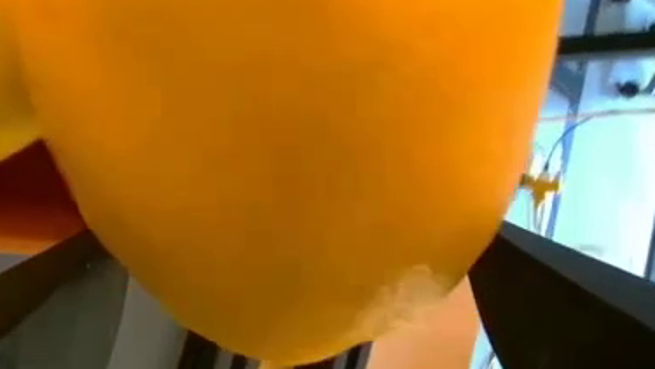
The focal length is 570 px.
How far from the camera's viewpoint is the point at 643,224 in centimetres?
259.0

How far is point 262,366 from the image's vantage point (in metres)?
0.217

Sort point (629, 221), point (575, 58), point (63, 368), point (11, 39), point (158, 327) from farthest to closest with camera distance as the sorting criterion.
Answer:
point (629, 221) > point (575, 58) > point (158, 327) > point (11, 39) > point (63, 368)

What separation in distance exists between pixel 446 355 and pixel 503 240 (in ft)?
0.758

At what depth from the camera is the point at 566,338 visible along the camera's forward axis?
0.289ft

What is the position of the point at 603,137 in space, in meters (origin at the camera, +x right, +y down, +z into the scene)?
(1.018, -0.182, 2.272)

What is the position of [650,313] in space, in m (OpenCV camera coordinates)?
(0.038, 0.015, 0.075)

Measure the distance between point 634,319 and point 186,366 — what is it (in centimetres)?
16.2

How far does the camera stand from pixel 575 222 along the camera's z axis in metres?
2.198

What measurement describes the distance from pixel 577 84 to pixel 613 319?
2227 mm

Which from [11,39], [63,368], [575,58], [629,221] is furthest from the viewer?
[629,221]

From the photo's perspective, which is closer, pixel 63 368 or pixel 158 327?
pixel 63 368

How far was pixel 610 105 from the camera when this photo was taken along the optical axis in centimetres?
228.9

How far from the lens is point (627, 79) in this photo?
92.98 inches

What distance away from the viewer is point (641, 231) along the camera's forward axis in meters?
2.585

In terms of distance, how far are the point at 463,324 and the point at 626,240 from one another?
8.012 feet

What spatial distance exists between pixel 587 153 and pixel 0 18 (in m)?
2.333

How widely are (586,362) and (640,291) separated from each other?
13 millimetres

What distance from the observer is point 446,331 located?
0.314 meters

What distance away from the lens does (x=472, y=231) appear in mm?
81

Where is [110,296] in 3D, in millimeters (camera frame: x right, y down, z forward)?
(-36, 19, 91)

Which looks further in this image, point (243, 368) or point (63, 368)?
point (243, 368)
